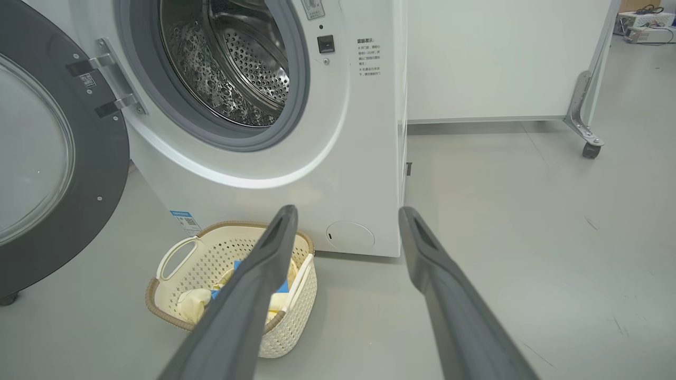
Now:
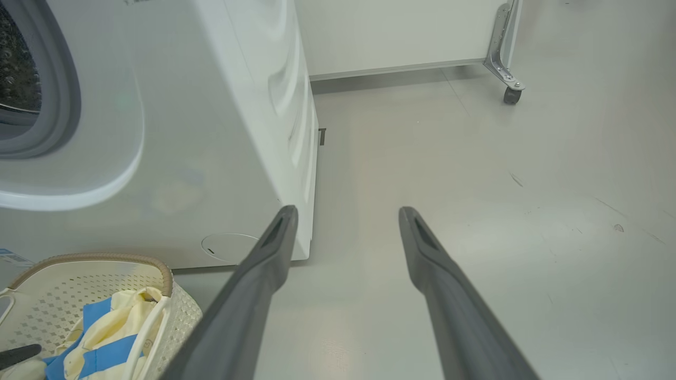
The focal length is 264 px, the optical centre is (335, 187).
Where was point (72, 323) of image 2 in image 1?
[219, 273]
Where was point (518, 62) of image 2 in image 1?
[599, 121]
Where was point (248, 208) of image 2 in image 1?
[373, 203]
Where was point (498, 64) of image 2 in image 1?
[578, 122]
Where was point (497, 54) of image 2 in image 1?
[577, 112]
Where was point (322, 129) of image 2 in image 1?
[409, 163]
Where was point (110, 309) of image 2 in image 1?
hidden
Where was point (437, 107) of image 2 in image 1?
[515, 155]
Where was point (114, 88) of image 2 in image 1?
[324, 116]
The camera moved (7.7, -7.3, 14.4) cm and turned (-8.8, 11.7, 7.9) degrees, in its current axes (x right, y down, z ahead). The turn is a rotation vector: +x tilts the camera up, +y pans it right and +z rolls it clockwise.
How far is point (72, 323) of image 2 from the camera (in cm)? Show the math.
Same point in image 1: (219, 273)
Lens distortion: too large to triangulate
Estimated depth: about 39.9 cm
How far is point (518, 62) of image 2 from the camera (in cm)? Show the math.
Same point in image 1: (599, 121)
Lens distortion: too large to triangulate
Estimated depth: about 90.8 cm
